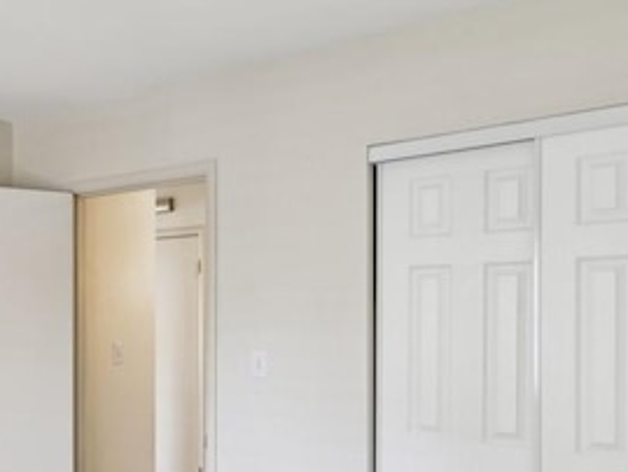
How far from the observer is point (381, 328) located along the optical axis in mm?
2687

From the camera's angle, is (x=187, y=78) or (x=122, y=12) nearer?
(x=122, y=12)

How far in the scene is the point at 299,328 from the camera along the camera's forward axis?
2.76 m

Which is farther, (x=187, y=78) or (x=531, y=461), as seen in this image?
(x=187, y=78)

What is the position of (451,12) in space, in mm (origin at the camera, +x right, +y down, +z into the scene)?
(417, -719, 2649)

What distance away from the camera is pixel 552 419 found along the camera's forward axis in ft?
7.93

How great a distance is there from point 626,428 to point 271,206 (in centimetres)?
139

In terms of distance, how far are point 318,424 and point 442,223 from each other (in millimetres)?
845

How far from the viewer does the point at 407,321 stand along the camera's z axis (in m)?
2.66

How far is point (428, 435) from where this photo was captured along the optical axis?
2583mm

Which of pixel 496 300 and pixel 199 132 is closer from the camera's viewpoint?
pixel 496 300

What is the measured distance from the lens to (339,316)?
2709mm

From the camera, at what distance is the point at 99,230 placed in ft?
12.0

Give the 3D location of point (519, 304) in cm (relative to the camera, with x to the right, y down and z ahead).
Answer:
(64, 24, 254)

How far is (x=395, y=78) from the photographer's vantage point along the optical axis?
8.98ft

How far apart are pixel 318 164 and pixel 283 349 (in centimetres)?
71

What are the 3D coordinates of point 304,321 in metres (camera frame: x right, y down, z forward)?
(-0.05, 0.33, 2.76)

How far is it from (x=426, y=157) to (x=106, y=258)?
5.93ft

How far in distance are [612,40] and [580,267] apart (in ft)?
2.21

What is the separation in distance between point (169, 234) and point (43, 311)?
2.01m

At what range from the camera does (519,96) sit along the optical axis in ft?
8.44
